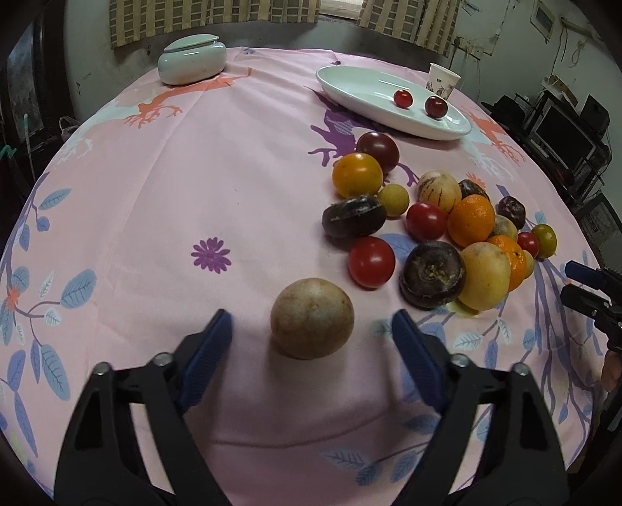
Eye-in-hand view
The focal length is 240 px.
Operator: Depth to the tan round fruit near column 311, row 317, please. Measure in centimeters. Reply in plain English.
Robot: The distance between the lens and the tan round fruit near column 311, row 317 is 10.0 cm.
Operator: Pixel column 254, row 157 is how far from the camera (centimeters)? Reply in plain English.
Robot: Pixel column 254, row 157 appears at a camera distance of 20.1 cm.
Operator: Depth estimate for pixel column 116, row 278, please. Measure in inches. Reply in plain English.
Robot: The depth of pixel column 116, row 278 is 4.7 in.
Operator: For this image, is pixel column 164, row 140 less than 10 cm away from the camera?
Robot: Nope
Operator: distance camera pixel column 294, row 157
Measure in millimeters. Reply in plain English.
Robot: From the viewpoint of this photo, pixel column 294, row 157 is 208 mm away.
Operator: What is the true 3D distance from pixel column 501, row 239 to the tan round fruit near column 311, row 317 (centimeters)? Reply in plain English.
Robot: From pixel column 501, row 239 to the tan round fruit near column 311, row 317 it is 15.5 cm.
